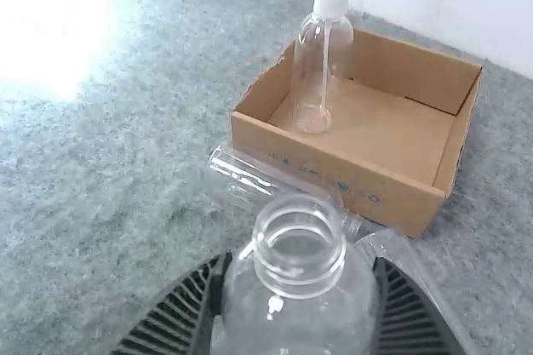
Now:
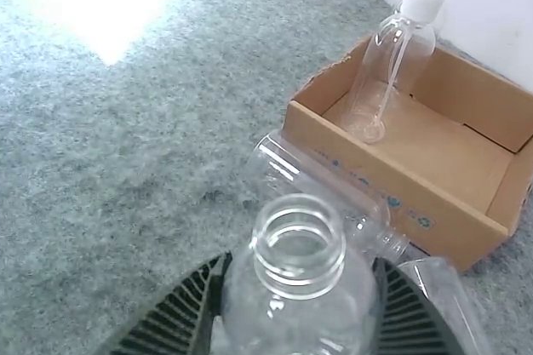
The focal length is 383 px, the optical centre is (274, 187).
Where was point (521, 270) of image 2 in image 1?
[474, 223]
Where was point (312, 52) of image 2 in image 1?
[254, 56]
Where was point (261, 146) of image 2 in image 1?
[214, 159]
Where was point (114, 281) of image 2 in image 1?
[101, 311]
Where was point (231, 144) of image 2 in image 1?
[189, 161]
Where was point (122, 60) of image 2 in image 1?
[74, 102]
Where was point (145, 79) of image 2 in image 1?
[98, 116]
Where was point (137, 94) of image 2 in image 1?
[93, 132]
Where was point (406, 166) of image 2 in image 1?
[356, 148]
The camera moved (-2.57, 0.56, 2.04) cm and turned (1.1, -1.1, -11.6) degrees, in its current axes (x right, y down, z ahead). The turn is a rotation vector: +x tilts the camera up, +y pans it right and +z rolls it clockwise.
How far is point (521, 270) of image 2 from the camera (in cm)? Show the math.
Match in image 1: (474, 223)
Lens distortion: small
Corrected for the turn = (474, 223) rotated by (-1.1, 1.1, 11.6) degrees = (472, 272)
Disparity in x = 472 - 521 = -49 px
Pixels from centre = 472 - 274 = 198 px
Depth = (focal length * move right - pixels from centre * move ahead) / disparity = (383 * (-2.57) - 198 * 2.04) / (-49) = (-984.31 - 403.92) / (-49) = -1388.23 / (-49) = 28.3 cm
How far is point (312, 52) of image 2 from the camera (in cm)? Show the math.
Match in image 1: (254, 56)
Lens distortion: small
Corrected for the turn = (254, 56) rotated by (-1.1, 1.1, 11.6) degrees = (287, 64)
Disparity in x = 287 - 312 = -25 px
Pixels from centre = 287 - 274 = 13 px
Depth = (focal length * move right - pixels from centre * move ahead) / disparity = (383 * (-2.57) - 13 * 2.04) / (-25) = (-984.31 - 26.52) / (-25) = -1010.83 / (-25) = 40.4 cm
